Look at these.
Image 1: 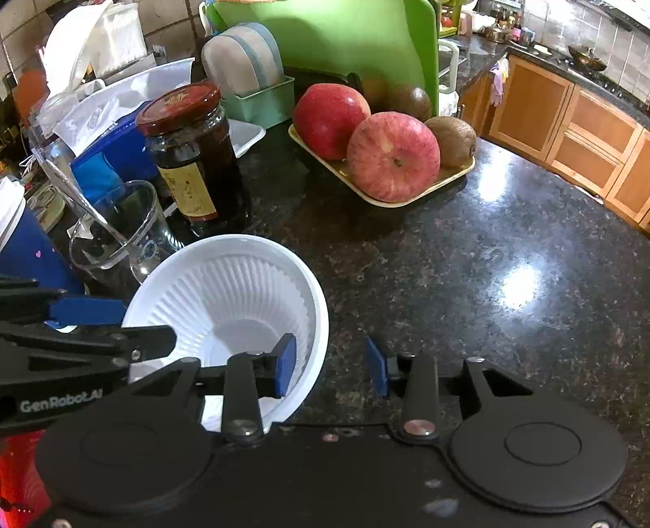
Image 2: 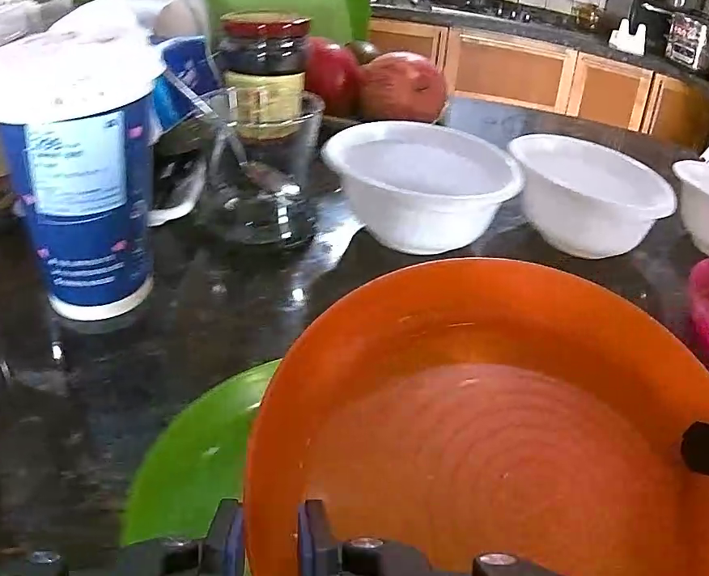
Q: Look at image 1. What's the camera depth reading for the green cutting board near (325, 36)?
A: 13.4 in
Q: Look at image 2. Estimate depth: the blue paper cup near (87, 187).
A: 10.1 in
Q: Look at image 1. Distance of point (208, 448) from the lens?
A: 1.8 in
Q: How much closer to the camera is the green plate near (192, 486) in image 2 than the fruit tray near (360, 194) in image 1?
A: 2.1 in
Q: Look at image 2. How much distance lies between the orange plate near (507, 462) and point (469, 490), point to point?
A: 0.7 in
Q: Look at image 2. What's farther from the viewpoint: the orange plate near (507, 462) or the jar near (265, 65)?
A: the jar
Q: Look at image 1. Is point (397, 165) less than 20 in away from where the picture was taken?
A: yep
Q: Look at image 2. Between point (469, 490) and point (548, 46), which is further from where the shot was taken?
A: point (548, 46)
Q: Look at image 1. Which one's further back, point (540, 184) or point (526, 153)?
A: point (526, 153)
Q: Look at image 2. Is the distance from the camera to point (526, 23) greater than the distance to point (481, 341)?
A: yep
